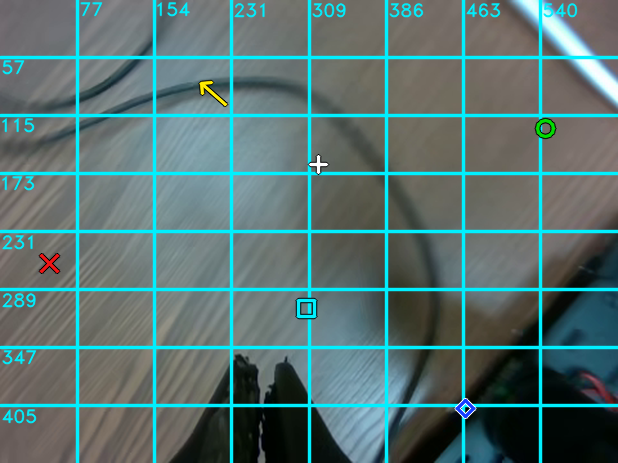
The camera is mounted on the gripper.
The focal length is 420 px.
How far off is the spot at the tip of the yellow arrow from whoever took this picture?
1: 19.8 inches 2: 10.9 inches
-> 2
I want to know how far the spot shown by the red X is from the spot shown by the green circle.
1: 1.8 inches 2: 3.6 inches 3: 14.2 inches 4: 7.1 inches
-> 3
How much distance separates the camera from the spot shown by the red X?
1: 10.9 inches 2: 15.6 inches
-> 1
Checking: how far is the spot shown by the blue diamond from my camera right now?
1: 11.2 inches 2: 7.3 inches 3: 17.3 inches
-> 1
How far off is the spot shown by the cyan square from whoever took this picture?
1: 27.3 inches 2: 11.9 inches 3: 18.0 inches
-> 2
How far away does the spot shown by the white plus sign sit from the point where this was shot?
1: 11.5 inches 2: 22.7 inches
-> 1
